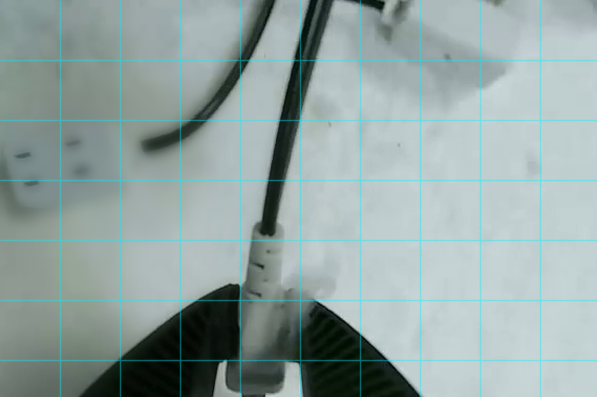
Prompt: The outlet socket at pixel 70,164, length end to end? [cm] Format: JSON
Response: {"value_cm": 5.9}

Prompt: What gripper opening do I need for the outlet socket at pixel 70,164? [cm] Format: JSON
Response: {"value_cm": 3.2}

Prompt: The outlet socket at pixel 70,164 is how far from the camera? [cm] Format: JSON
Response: {"value_cm": 21.2}

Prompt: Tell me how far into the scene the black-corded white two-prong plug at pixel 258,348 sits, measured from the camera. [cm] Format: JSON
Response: {"value_cm": 12.7}

